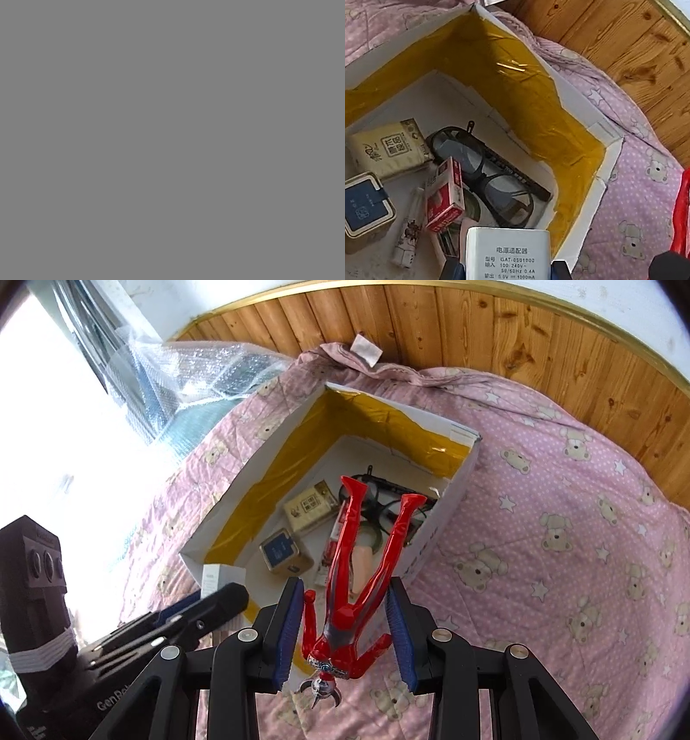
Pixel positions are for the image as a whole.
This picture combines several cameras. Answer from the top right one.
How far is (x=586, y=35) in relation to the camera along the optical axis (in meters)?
0.52

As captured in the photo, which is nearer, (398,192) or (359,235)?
(359,235)

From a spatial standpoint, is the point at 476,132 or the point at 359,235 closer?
the point at 359,235

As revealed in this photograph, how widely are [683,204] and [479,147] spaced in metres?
0.26

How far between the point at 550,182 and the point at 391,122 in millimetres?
208

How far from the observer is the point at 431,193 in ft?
0.98

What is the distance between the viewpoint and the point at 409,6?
1.510ft

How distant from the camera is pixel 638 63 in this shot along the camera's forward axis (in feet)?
1.66

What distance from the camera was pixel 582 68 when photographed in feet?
1.72

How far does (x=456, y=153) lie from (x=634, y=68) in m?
0.33

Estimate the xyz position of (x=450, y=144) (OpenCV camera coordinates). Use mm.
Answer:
(-74, 5, 358)

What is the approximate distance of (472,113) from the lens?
16.12 inches

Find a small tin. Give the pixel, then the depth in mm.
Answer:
(360,210), 233 mm

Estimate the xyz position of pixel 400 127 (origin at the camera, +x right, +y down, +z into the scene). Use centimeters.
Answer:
(-11.9, -1.5, 32.0)

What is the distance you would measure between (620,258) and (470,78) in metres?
0.32

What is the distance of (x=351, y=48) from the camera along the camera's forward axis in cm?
37.0

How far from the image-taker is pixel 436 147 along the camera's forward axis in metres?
0.35

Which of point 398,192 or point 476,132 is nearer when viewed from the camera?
point 398,192
